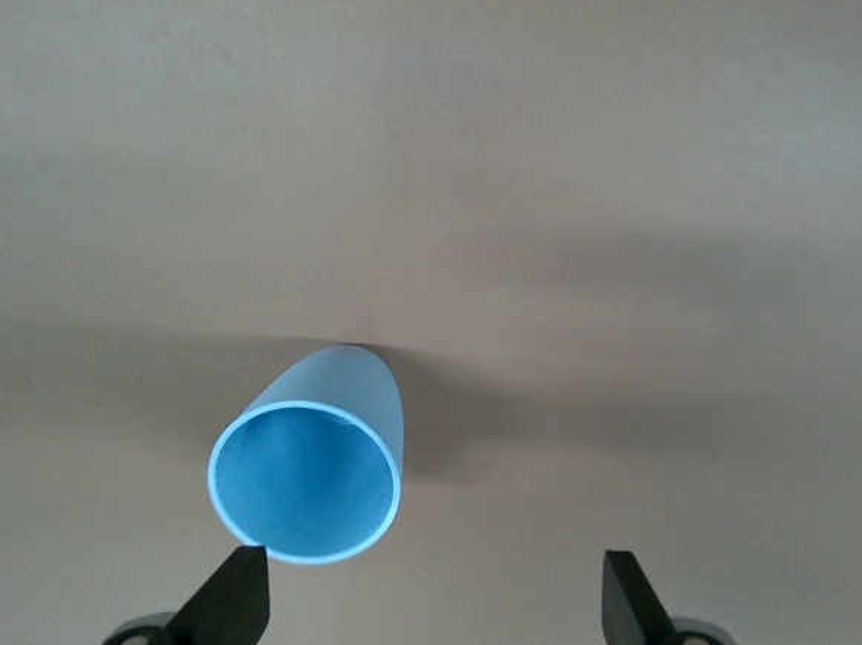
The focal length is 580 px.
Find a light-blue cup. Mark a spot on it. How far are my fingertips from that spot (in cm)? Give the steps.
Where the fingertips would meet: pixel (440, 562), depth ≈ 16.4 cm
Light-blue cup: pixel (304, 470), depth ≈ 30.1 cm
Forward = object depth - fingertip depth = 30.1 - 16.4 = 13.7 cm
Right of the fingertips ≈ -8.0 cm
Down from the fingertips ≈ 0.2 cm
Distance = √(forward² + right² + down²) = √(13.7² + (-8.0)² + 0.2²) = 15.9 cm
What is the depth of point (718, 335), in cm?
32.9
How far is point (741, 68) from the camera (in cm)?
28.2
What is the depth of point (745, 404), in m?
0.344
